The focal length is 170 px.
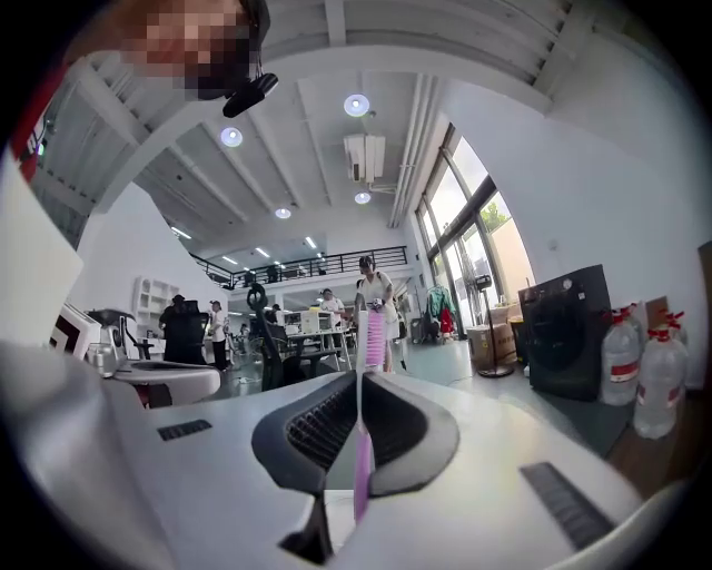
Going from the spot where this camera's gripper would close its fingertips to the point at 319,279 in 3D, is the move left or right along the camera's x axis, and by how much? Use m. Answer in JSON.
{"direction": "left", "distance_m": 1.635}

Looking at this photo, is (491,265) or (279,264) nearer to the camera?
(491,265)

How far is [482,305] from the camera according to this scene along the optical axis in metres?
3.083

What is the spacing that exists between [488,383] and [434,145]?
4957mm

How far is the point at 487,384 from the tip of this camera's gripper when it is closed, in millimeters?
2022

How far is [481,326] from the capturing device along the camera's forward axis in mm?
2182

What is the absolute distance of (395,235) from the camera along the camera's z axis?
7.022 m

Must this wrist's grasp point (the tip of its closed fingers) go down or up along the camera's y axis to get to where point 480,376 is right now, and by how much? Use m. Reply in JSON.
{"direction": "down", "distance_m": 0.967}

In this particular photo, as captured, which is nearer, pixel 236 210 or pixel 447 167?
pixel 447 167

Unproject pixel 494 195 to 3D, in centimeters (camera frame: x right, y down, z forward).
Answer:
(234.7, -163.0, 225.8)

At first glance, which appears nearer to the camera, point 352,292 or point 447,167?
point 447,167

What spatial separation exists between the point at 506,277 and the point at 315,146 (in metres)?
6.151

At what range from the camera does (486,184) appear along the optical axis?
2.283m

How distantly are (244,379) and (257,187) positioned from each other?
22.187 feet

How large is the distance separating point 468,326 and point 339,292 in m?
4.921

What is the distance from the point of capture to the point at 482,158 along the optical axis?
74.47 inches

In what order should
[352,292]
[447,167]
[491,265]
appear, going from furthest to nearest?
[352,292] > [447,167] > [491,265]

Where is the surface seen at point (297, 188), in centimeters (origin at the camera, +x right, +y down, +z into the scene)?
(-259.4, -410.6, 610.2)

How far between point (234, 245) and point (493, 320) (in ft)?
32.415

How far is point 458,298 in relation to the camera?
4.015 metres

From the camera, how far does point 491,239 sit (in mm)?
2592

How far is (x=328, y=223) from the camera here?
719.9 cm

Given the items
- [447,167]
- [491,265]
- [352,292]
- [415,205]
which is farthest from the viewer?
[352,292]

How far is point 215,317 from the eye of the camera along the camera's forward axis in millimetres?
3549

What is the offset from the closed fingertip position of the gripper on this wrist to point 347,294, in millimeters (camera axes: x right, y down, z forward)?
(-531, 209, 6891)

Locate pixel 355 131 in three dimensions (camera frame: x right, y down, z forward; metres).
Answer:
(-0.154, -4.731, 3.997)

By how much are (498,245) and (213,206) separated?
31.945 ft
